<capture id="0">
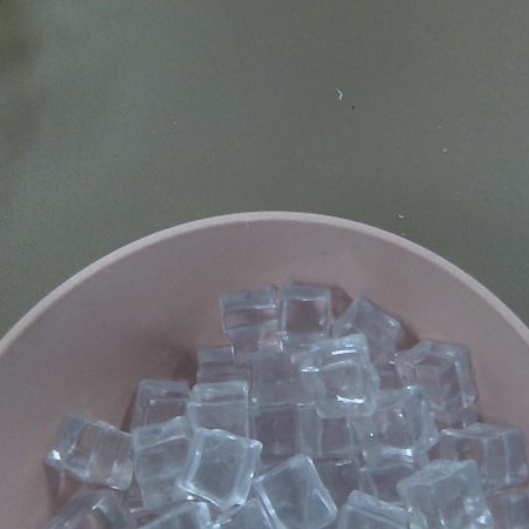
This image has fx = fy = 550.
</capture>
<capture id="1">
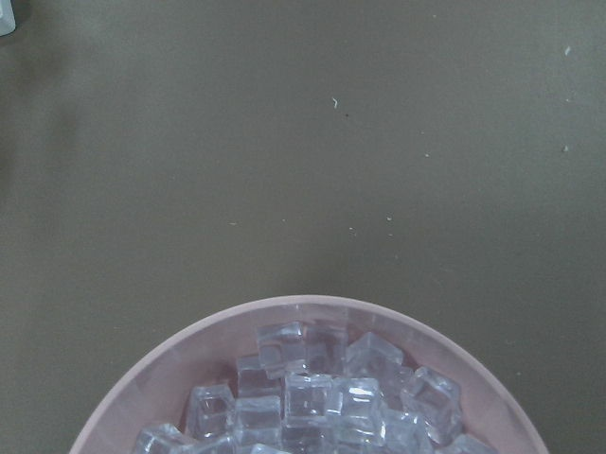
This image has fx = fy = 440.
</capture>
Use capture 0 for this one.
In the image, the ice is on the left.
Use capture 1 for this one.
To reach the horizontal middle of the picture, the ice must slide left.
